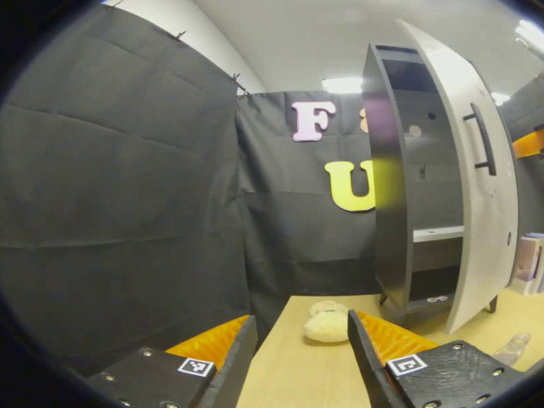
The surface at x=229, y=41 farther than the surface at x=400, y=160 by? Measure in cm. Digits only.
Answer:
137.2
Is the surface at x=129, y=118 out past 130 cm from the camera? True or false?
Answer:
false
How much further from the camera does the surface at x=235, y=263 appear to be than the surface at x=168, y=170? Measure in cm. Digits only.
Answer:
29.9
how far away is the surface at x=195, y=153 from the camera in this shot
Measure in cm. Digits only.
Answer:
94.4
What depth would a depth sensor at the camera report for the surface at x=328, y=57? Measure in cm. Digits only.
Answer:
209.8
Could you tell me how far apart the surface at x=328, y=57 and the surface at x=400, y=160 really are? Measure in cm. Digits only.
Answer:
261.8
